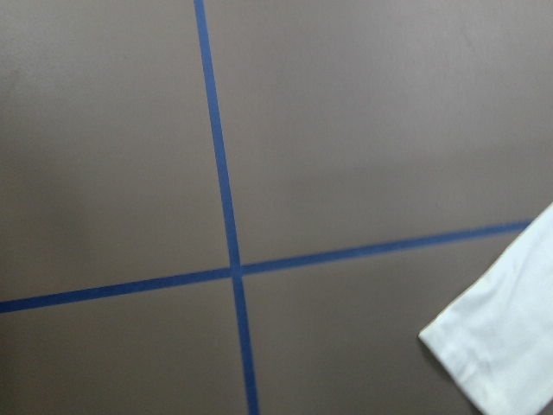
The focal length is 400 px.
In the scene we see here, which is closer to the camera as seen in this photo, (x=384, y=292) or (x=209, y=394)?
(x=209, y=394)

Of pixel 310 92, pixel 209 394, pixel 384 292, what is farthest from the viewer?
pixel 310 92

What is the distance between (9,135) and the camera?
39.0 centimetres

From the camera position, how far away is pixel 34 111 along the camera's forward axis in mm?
396

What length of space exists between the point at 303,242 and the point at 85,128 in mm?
241

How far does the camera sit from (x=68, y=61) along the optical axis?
0.41 meters

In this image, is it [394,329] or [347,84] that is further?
[347,84]

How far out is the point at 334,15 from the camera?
43.1 cm

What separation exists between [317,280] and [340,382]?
9.3cm

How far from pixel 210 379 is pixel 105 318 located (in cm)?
10.9

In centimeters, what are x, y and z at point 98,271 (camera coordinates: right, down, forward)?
(-16.5, 5.7, 37.2)

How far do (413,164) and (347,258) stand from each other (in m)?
0.12

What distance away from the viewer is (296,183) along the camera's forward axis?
1.298 feet

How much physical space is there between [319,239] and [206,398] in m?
0.18

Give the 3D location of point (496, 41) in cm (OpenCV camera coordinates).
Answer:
(23.8, -18.3, 43.4)

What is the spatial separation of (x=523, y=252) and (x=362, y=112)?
0.687 feet

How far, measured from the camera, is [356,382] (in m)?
0.36

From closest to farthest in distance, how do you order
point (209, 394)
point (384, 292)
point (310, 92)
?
1. point (209, 394)
2. point (384, 292)
3. point (310, 92)

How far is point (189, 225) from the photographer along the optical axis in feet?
1.26

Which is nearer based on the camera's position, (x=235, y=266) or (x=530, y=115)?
(x=235, y=266)

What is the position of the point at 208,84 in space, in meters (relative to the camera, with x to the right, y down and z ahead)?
(-0.070, -0.128, 0.410)

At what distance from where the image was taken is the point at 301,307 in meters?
0.37

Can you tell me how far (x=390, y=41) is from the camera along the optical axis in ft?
1.41
